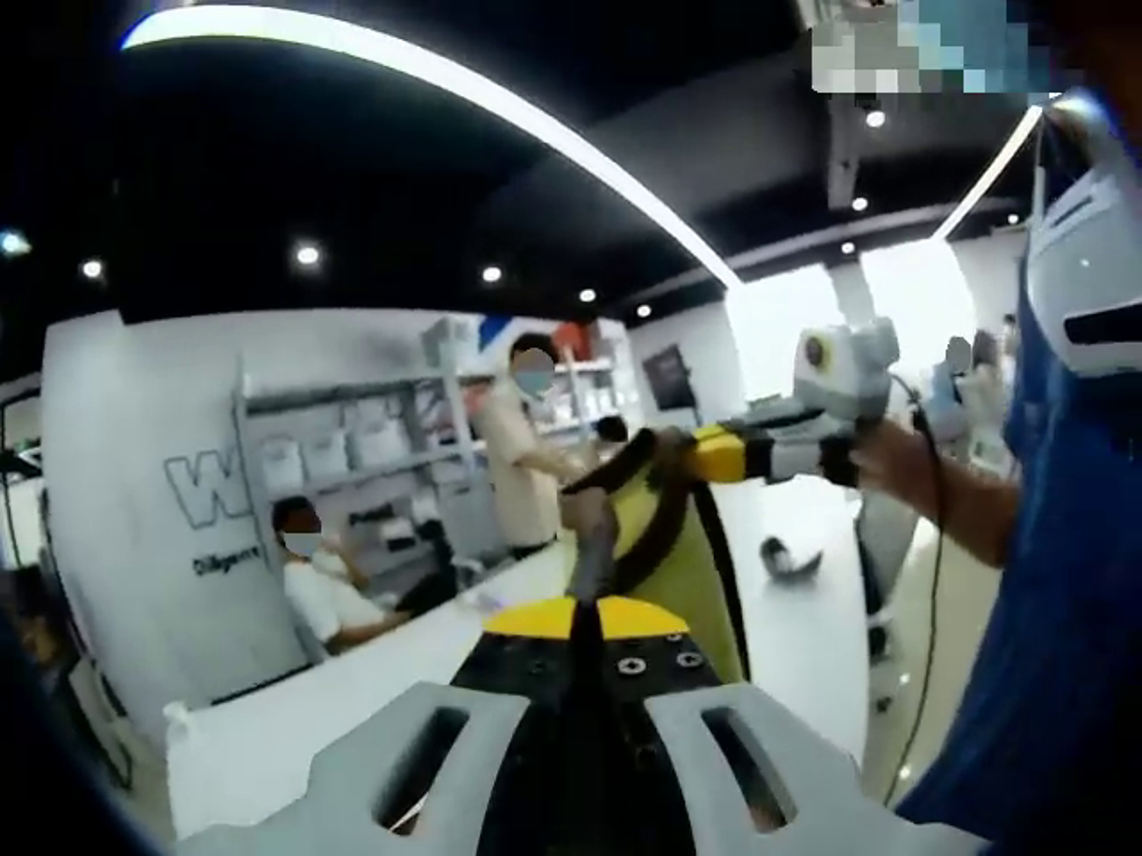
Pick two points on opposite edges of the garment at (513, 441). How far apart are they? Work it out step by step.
Physical size ≈ 73.7 cm
Edge pixels: (499, 379), (537, 542)
Size in pixels = √((537 − 499)² + (542 − 379)²) = 167 px
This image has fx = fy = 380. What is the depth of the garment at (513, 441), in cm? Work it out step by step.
Distance from the camera = focal length × physical size / size in pixels = 380 × 73.7 / 167 = 167.7 cm
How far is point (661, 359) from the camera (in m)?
2.155
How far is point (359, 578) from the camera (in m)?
1.476
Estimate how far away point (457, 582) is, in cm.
192.4
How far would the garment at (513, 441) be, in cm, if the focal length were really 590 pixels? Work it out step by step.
Distance from the camera = focal length × physical size / size in pixels = 590 × 73.7 / 167 = 260.4 cm
